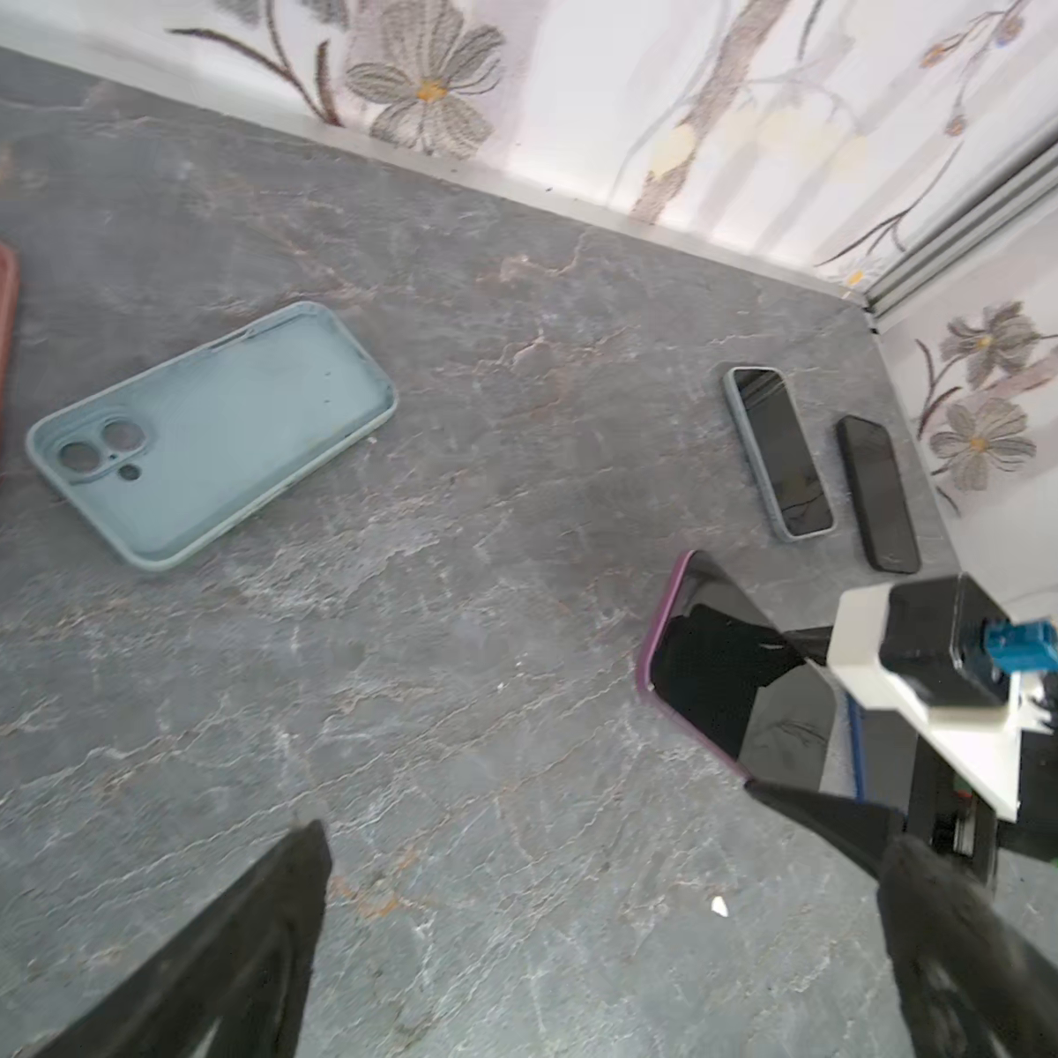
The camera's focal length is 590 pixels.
How wide is the light blue case, so I know how far to open the claw (millimetres)?
roughly 80mm
Looking at this photo, what's the depth of the light blue case (millimetres)?
roughly 276mm
Figure out whether the purple-edged phone located at (722,670) or the black phone located at (863,438) is nearer the camera.
the purple-edged phone
How much length does the light blue case have (millimetres)?
roughly 152mm
how far the light blue case located at (169,453) from the black phone located at (863,438)
[millimetres]
roughly 562mm
